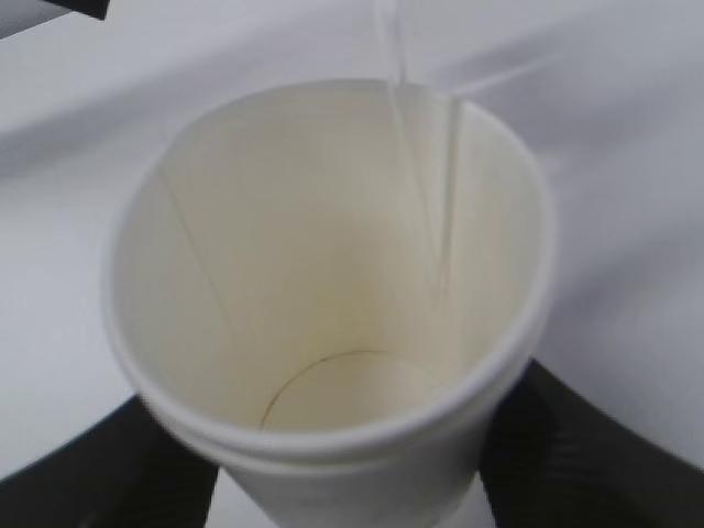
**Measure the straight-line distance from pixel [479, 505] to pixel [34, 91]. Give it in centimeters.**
47.8 cm

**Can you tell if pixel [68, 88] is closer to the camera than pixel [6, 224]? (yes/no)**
No

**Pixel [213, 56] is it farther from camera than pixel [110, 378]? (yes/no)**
Yes

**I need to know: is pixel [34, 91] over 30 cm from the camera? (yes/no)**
Yes

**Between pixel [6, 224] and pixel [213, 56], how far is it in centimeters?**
20.0 cm

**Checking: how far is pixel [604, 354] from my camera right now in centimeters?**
18.4 cm

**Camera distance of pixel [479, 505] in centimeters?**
16.0 cm

